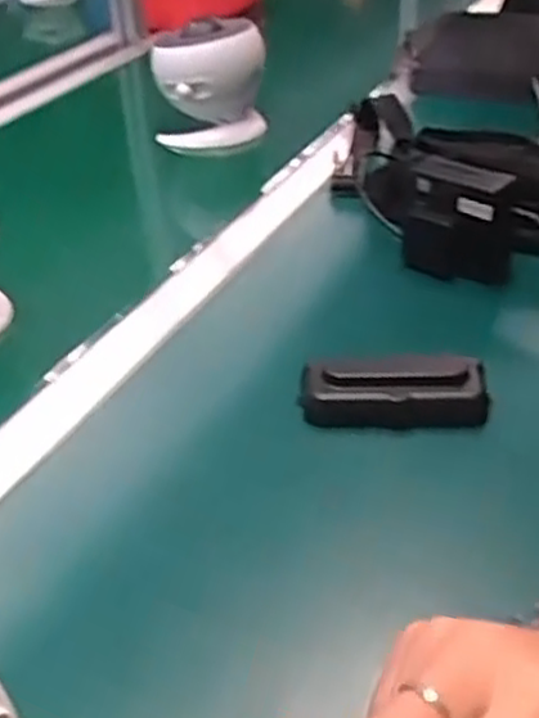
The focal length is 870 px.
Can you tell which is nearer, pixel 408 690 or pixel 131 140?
pixel 408 690

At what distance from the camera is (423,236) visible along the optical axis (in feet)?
2.114

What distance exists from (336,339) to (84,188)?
1.014 m

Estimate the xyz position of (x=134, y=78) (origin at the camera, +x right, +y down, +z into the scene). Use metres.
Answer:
(-0.210, -0.434, 1.337)

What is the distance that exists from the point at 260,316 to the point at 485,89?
50.5 cm

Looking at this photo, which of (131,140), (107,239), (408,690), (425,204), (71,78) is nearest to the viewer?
(408,690)

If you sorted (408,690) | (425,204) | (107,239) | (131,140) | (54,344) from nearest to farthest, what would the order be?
1. (408,690)
2. (425,204)
3. (131,140)
4. (107,239)
5. (54,344)

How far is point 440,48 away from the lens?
1.038 metres

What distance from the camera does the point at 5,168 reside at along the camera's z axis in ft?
4.781

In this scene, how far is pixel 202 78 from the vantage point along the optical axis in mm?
865

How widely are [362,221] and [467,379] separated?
10.81 inches

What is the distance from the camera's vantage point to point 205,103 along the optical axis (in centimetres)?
89.9

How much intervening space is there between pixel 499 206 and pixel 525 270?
0.240ft

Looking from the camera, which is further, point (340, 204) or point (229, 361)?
point (340, 204)

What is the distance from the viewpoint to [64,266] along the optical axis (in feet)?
5.469

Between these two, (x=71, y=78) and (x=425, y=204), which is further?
(x=71, y=78)

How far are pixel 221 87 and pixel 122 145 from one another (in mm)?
619

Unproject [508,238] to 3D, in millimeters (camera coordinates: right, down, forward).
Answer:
(172, -87, 643)

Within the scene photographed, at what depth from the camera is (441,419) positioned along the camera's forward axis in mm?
506

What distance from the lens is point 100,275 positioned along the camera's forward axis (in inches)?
67.12

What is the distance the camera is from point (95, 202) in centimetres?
156.0

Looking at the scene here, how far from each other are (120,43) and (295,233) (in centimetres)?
74.8

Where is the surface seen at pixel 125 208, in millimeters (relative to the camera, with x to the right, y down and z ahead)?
(-267, -278, 1589)
